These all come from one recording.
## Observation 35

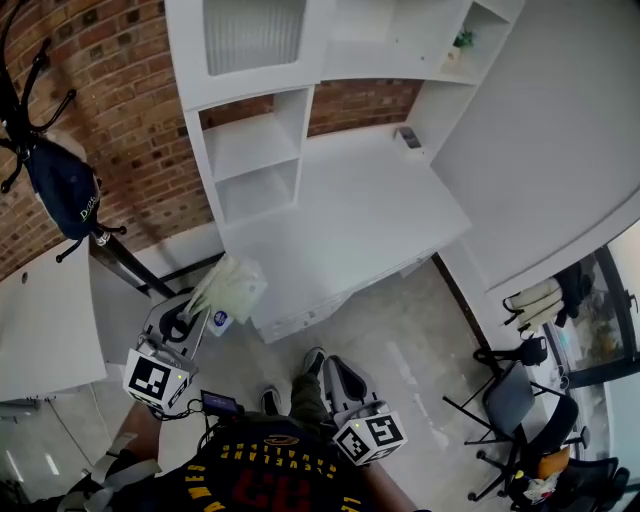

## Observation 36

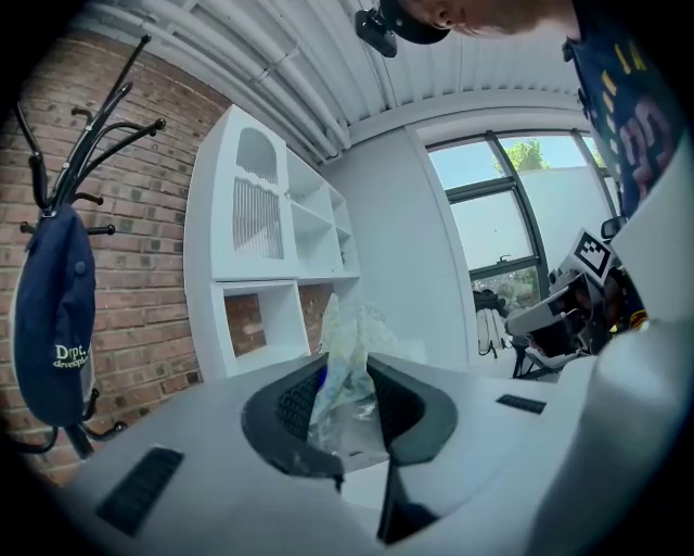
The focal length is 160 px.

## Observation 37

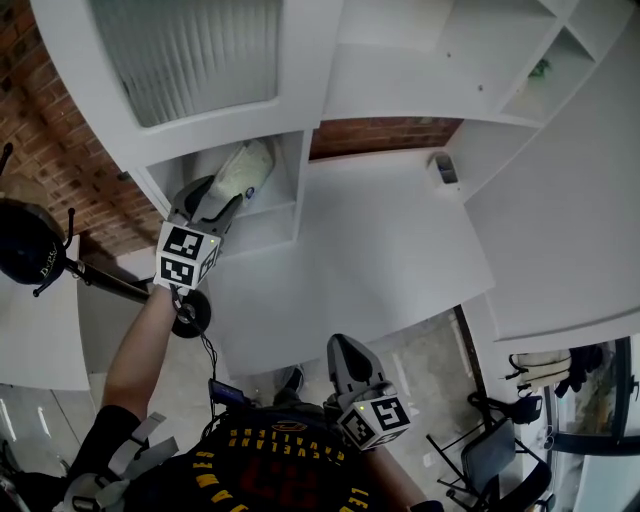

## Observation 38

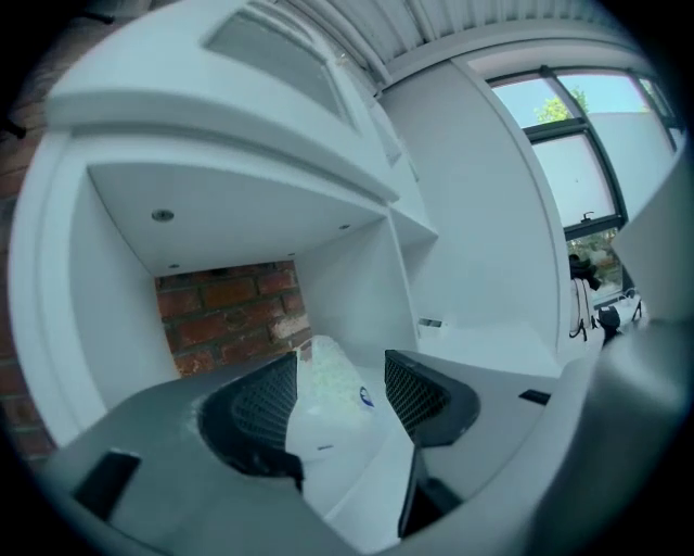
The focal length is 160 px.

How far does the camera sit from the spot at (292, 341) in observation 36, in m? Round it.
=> 0.6
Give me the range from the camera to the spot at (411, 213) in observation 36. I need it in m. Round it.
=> 1.4
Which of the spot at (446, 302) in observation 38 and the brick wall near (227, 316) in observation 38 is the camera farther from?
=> spot at (446, 302) in observation 38
